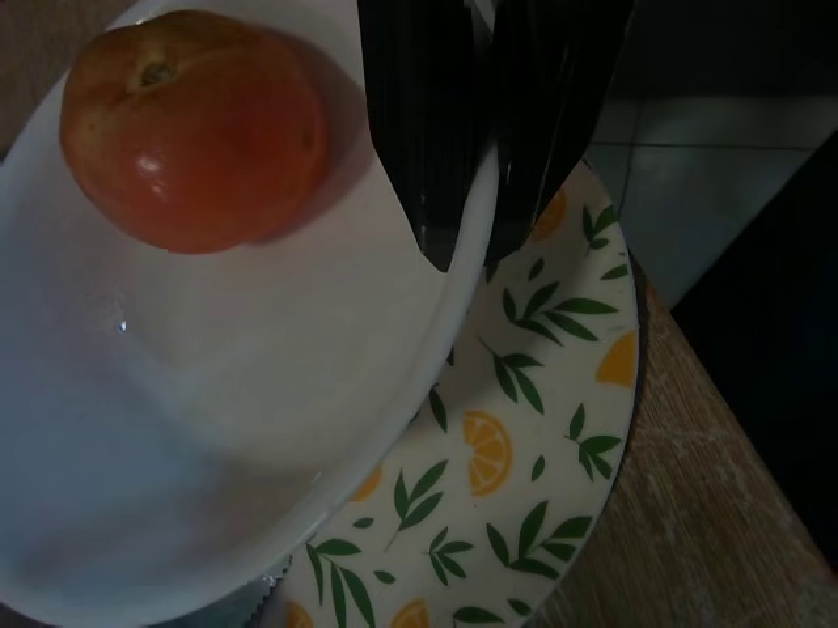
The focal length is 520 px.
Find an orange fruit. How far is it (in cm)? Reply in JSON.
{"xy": [490, 463], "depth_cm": 13.2}
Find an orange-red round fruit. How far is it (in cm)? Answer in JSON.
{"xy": [197, 143], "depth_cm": 11.8}
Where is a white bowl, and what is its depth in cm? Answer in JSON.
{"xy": [199, 402], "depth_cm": 14.7}
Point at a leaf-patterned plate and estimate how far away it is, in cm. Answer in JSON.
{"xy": [461, 533], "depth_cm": 13.2}
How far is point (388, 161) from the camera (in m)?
0.073
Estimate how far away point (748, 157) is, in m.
0.872
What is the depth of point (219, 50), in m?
0.122
